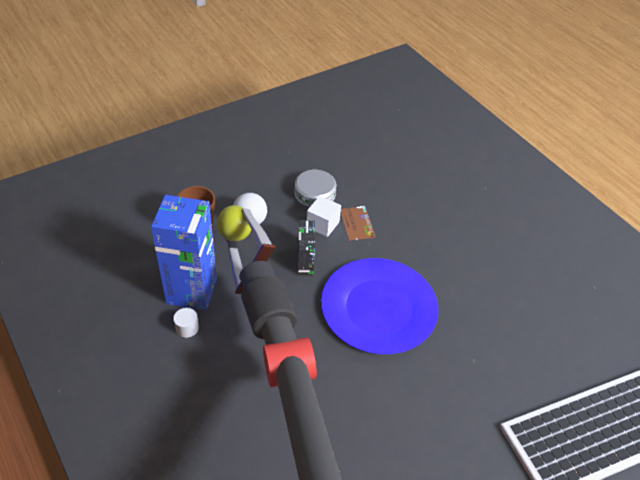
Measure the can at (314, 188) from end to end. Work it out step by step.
Real size ≈ 8.1 cm
Edge pixels: (295, 188), (335, 188)
Size in the image = 335 − 295 = 40 px
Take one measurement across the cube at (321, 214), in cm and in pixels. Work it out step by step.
Real size ≈ 6.5 cm
Edge pixels: (309, 208), (337, 223)
Size in the image = √((337 − 309)² + (223 − 208)²) = 32 px
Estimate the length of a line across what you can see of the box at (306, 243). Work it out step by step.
Real size ≈ 10.2 cm
Edge pixels: (306, 220), (306, 275)
Size in the image = 275 − 220 = 55 px
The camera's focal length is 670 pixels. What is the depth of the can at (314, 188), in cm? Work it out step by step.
Distance = focal length × real size / size in the image = 670 × 8.1 / 40 = 135.7 cm
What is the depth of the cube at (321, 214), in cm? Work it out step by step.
Distance = focal length × real size / size in the image = 670 × 6.5 / 32 = 136.1 cm
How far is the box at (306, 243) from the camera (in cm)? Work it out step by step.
Distance = focal length × real size / size in the image = 670 × 10.2 / 55 = 124.3 cm
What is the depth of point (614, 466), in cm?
102.7
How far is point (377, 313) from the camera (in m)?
1.203
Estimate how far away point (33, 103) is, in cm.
258.8
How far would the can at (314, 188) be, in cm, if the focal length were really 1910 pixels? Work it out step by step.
Distance = focal length × real size / size in the image = 1910 × 8.1 / 40 = 386.8 cm
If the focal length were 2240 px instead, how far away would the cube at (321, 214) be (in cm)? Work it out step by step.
Distance = focal length × real size / size in the image = 2240 × 6.5 / 32 = 455.0 cm
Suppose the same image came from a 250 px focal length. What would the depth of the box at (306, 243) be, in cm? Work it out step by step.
Distance = focal length × real size / size in the image = 250 × 10.2 / 55 = 46.4 cm
